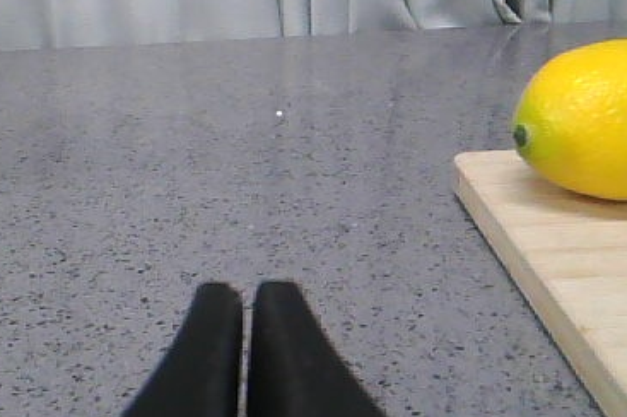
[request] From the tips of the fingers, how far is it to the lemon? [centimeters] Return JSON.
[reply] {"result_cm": 24.3}
